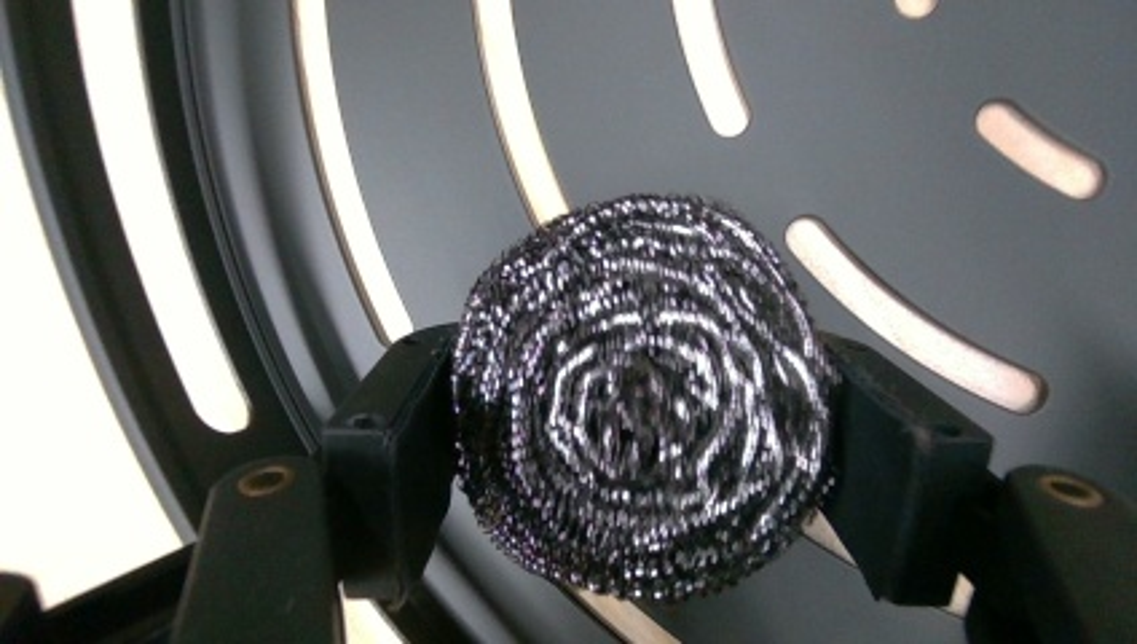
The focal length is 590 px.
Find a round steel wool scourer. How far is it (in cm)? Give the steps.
Pixel: (644, 374)
Endpoints: (646, 197), (646, 597)
Size in the image = 597 - 197 = 400 px
Actual size ≈ 4.7 cm
Distance = focal length × actual size / size in the image = 590 × 4.7 / 400 = 6.9 cm
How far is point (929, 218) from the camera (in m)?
0.11
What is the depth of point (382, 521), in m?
0.07
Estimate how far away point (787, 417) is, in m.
0.06
